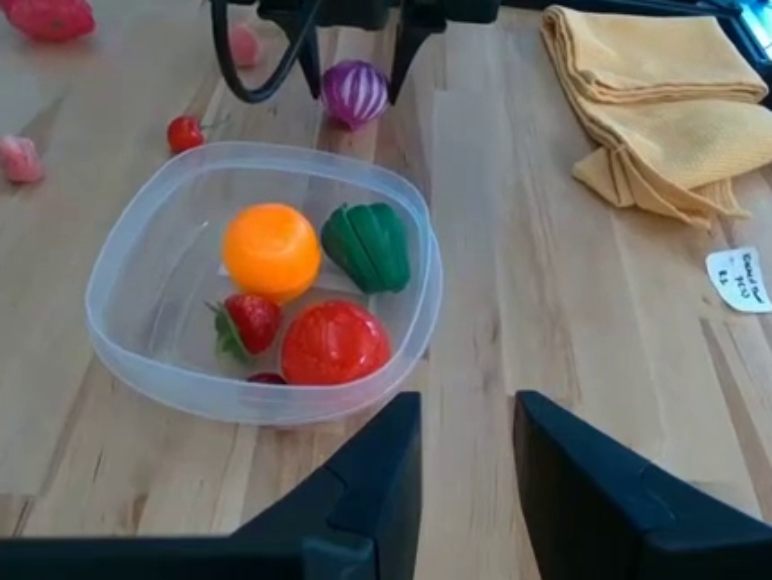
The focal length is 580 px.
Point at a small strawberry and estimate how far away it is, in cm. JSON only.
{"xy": [248, 315], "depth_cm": 30.2}
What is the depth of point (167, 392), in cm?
28.3
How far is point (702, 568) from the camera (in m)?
0.05
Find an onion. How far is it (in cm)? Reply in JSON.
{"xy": [356, 87], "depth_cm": 42.3}
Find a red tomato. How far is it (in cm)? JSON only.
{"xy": [334, 343], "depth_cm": 28.4}
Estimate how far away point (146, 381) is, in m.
0.28
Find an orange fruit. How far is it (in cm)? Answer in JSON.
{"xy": [271, 254], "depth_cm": 30.3}
